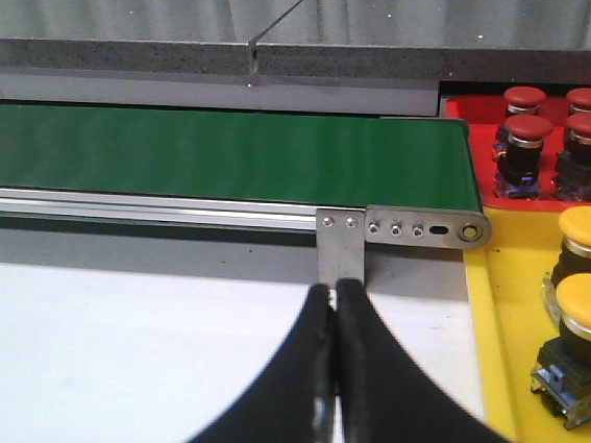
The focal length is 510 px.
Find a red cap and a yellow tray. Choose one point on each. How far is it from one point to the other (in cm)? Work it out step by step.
Red cap: pixel (526, 126), depth ~ 42.1 cm
Yellow tray: pixel (506, 271), depth ~ 38.2 cm
Difference in the image plane ~ 11.6 cm
Depth difference = 42.1 - 38.2 = 3.9 cm
Distance = sqrt(difference in the image plane**2 + depth difference**2) = sqrt(11.6**2 + 3.9**2) = 12.2 cm
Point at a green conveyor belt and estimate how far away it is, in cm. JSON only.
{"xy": [183, 152], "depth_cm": 41.4}
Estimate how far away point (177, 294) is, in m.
0.373
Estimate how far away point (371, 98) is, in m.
0.631
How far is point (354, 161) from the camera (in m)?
0.394
